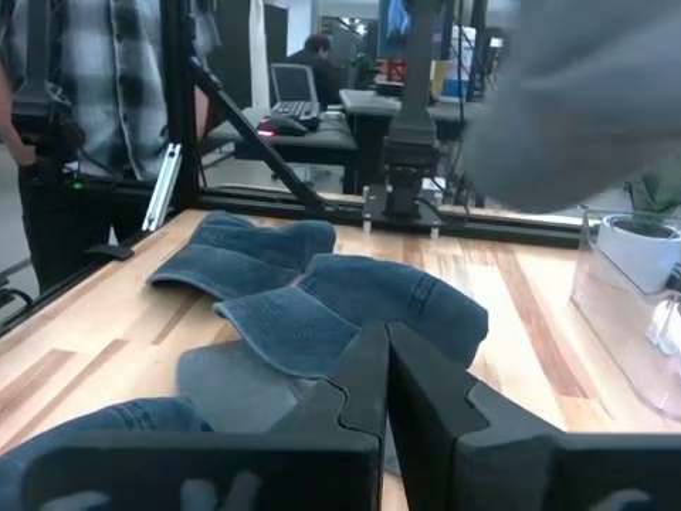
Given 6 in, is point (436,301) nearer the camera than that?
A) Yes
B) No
B)
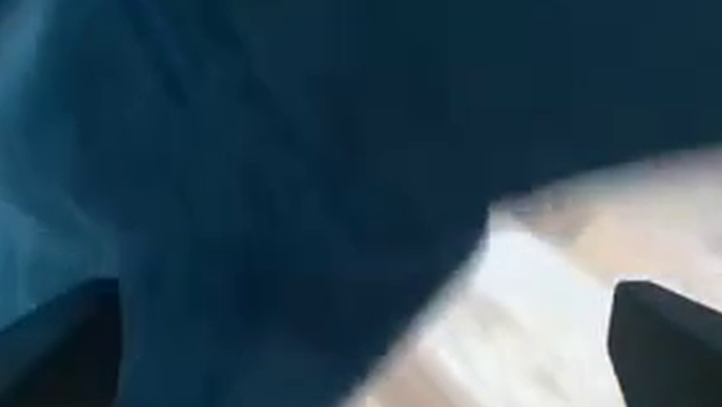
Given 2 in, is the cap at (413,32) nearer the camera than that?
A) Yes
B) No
B)
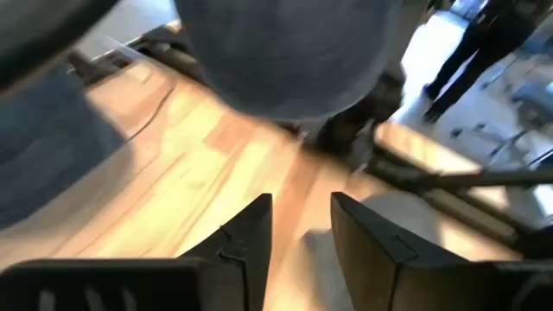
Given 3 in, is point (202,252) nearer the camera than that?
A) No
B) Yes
B)
